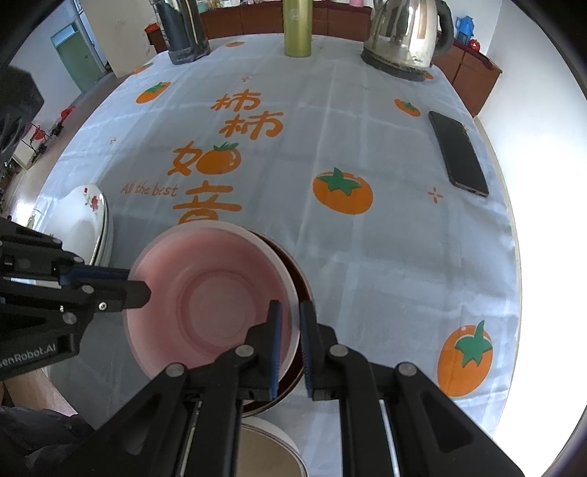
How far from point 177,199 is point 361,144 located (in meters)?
0.23

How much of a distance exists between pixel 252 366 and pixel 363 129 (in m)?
0.30

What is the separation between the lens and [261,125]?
10.32 inches

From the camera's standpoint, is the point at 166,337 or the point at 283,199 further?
the point at 283,199

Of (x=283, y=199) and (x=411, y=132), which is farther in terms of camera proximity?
(x=411, y=132)

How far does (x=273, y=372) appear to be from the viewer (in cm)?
7.2

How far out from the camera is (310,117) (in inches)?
10.43

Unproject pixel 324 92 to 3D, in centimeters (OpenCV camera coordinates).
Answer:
(5.9, -25.1, 28.8)

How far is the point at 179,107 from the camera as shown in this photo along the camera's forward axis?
0.30 m

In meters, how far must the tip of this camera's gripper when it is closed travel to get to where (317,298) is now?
0.06

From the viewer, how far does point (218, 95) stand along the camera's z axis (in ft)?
0.98

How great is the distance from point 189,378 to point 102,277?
0.286ft

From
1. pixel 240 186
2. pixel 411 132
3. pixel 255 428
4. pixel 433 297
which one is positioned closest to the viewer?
pixel 255 428

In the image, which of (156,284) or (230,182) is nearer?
(156,284)

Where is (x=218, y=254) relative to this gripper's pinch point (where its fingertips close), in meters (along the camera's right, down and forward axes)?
(-0.050, -0.034, 0.026)

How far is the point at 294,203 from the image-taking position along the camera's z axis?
218mm

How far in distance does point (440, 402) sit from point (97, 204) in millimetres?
332

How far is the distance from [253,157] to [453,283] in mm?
259

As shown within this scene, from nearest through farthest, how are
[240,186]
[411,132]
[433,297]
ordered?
[433,297] < [240,186] < [411,132]

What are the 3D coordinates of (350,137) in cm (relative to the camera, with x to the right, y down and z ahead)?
(8.0, -14.3, 24.9)

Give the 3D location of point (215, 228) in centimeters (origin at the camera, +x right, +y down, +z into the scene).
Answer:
(-4.4, -1.4, 13.3)

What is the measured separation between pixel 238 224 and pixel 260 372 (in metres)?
0.16

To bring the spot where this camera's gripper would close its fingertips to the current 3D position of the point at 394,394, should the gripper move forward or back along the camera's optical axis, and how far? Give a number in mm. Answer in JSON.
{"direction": "back", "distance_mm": 69}

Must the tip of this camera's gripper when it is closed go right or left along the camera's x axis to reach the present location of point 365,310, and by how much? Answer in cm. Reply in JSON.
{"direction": "right", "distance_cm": 6.6}

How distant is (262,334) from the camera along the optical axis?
0.09 m

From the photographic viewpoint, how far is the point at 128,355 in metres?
0.17

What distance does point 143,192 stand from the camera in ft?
0.78
